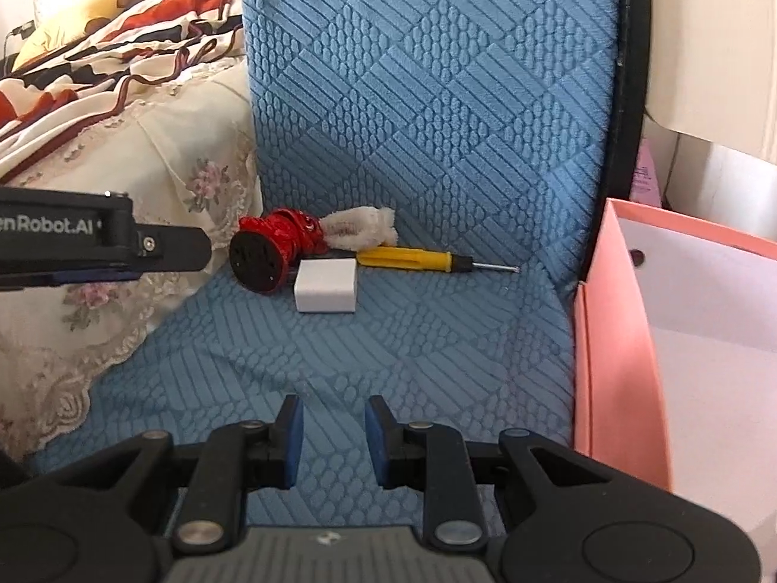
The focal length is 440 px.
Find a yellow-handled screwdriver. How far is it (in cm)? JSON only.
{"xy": [384, 256], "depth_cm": 40.6}
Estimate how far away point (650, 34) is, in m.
0.206
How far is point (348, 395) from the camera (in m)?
0.307
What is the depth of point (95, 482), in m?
0.070
